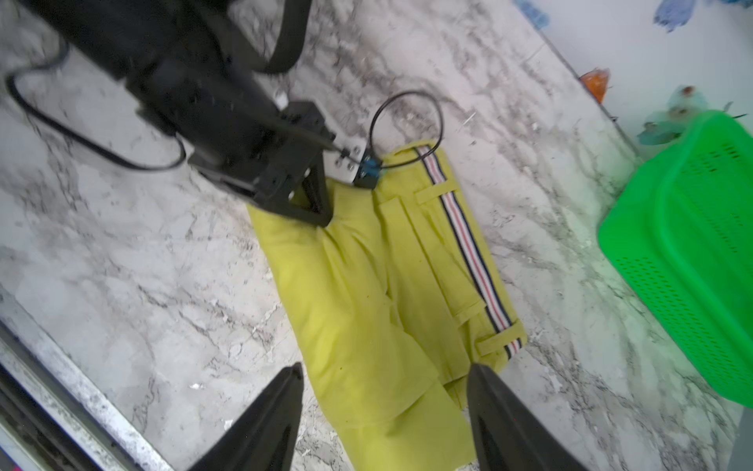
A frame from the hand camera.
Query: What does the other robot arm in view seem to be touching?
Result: It seems to be touching a piece of yellow-green fabric.
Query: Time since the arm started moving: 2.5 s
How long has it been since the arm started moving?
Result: 2.5 seconds
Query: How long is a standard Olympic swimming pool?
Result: A standard Olympic swimming pool is 50 metres long.
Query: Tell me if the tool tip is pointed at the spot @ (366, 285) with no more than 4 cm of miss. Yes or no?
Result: no
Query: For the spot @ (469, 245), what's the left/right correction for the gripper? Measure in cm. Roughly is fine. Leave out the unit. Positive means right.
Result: 11
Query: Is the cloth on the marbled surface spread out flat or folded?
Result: Folded and bunched up
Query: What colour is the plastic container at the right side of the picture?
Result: The plastic container is bright green.
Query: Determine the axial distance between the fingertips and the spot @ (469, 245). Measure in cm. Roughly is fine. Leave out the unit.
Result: 21
